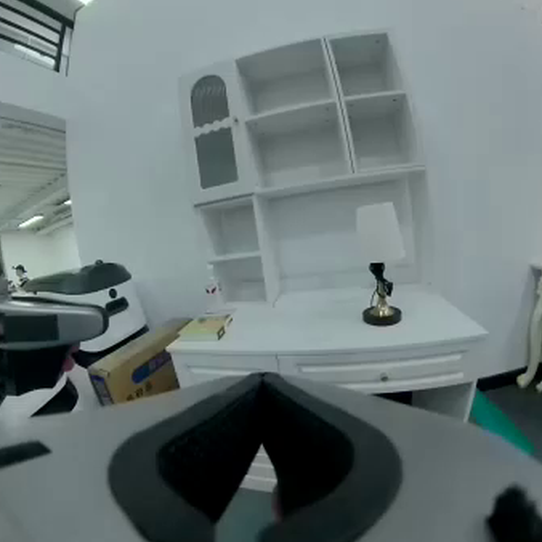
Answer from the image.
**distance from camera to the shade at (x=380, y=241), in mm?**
693 mm

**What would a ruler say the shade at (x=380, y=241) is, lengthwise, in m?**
0.181 m

